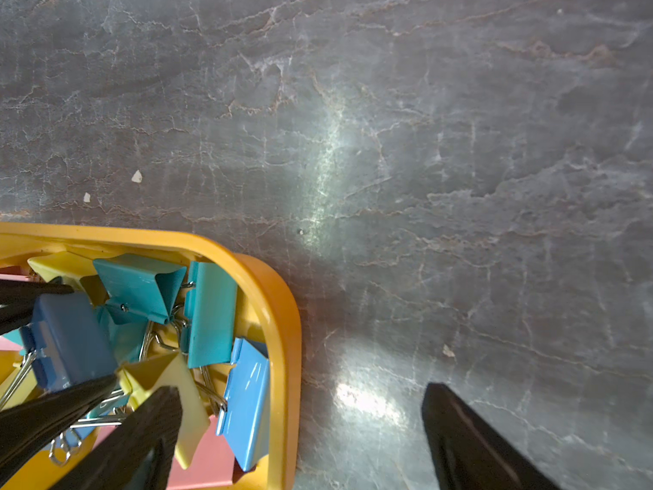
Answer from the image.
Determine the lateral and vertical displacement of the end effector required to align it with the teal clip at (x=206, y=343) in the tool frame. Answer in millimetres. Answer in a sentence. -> Move the gripper 49 mm left and 26 mm down.
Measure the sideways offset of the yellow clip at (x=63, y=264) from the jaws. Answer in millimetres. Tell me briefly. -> For the yellow clip at (x=63, y=264): 155 mm left.
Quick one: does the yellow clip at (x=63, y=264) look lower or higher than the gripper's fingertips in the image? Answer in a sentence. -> The yellow clip at (x=63, y=264) is higher in the image.
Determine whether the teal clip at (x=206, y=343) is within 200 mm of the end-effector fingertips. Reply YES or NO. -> YES
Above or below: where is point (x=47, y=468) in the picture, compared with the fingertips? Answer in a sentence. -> In the picture, point (x=47, y=468) is below the fingertips.
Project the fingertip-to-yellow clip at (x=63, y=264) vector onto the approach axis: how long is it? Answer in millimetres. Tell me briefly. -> Estimated 100 mm.
